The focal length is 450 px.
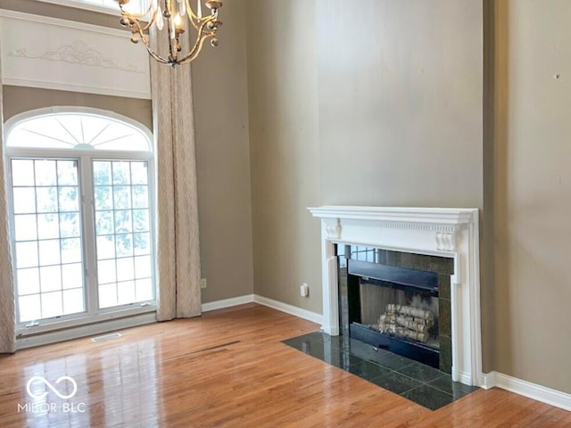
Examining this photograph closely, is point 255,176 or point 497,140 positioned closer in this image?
point 497,140

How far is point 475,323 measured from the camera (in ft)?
10.9

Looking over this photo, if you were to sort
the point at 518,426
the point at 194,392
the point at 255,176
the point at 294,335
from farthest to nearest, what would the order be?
the point at 255,176, the point at 294,335, the point at 194,392, the point at 518,426

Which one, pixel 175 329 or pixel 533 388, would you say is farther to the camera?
pixel 175 329

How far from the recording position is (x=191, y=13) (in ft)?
10.5

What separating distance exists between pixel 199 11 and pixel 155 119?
6.34ft

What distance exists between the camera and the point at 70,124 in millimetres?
4770

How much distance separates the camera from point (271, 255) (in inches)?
226

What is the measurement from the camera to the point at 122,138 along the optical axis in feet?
16.7

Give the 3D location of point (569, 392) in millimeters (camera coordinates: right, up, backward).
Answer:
(1851, -1165, -2955)

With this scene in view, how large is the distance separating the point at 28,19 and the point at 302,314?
4.17 meters

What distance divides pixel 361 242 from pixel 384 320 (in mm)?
742

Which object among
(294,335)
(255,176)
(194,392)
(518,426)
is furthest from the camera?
(255,176)

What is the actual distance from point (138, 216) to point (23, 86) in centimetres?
174

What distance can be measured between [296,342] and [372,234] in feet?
4.34

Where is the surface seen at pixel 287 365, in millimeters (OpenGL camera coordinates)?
(19, -1292, -3875)

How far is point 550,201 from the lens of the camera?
2.98m

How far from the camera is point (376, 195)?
402cm

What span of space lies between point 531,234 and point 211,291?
3843mm

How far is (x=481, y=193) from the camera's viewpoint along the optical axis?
10.6 feet

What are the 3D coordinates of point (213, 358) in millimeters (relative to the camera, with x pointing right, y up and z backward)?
(-645, -1301, -4070)

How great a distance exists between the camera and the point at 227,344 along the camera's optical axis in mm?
4445

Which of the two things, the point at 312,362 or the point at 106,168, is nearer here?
the point at 312,362
